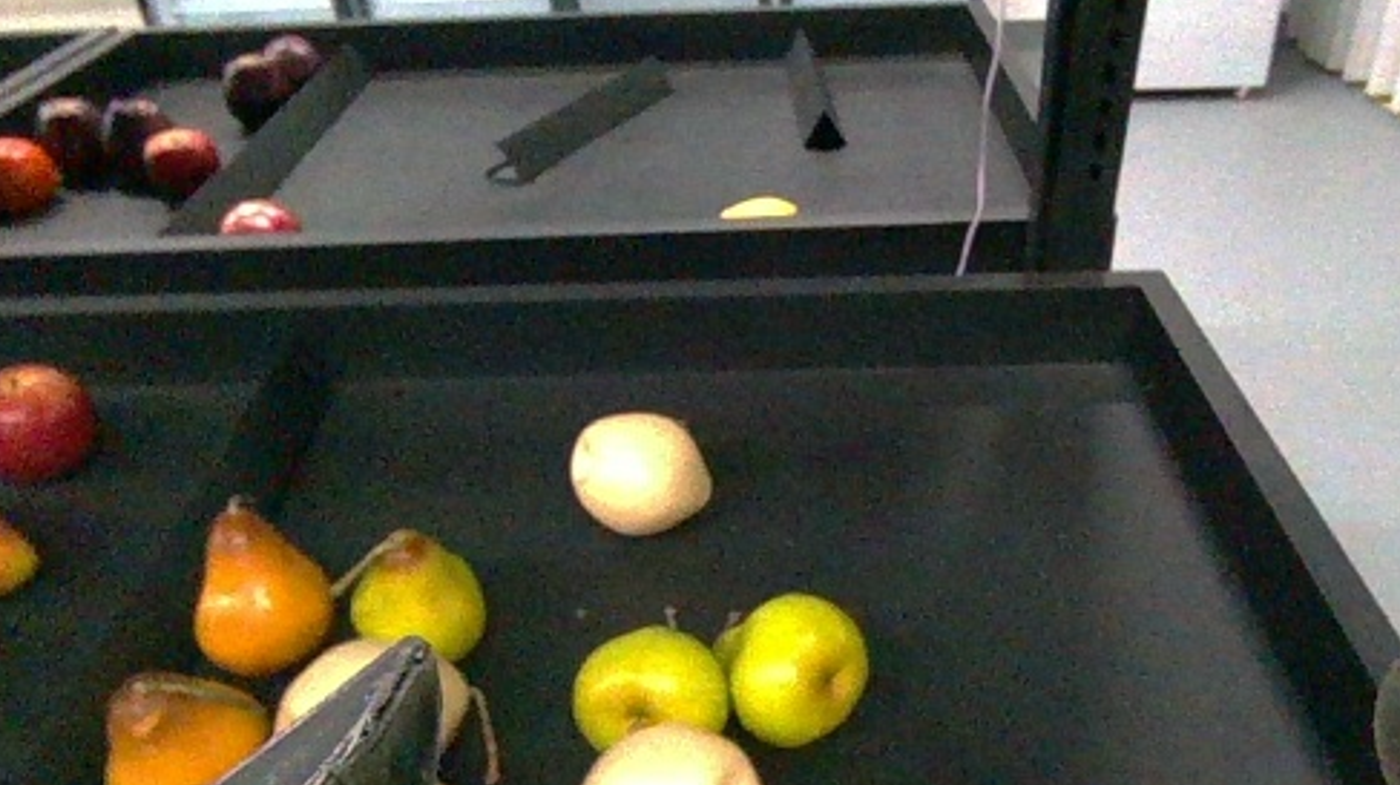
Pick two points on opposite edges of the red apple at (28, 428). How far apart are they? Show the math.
True size ≈ 7.9 cm
Endpoints: (8, 369), (45, 478)
Apparent size = √((45 - 8)² + (478 - 369)²) = 115 px
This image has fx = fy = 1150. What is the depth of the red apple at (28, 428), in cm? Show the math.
Distance = focal length × true size / apparent size = 1150 × 7.9 / 115 = 79.0 cm
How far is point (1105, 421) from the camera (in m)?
0.843
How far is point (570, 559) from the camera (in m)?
0.733
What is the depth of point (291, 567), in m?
0.653
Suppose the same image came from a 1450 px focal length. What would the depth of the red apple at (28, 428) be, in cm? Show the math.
Distance = focal length × true size / apparent size = 1450 × 7.9 / 115 = 99.6 cm
